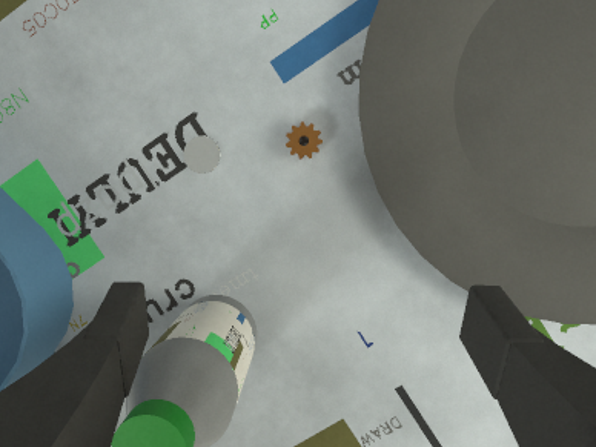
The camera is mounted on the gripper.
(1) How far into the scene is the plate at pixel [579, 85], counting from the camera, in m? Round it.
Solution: 0.30 meters
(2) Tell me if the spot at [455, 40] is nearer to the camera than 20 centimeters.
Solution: No
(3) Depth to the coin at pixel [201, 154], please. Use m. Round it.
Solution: 0.31 meters
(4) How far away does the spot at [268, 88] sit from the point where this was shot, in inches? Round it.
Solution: 12 inches
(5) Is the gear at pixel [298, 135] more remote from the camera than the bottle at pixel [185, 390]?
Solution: Yes
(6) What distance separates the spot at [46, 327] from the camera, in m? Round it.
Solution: 0.30 meters
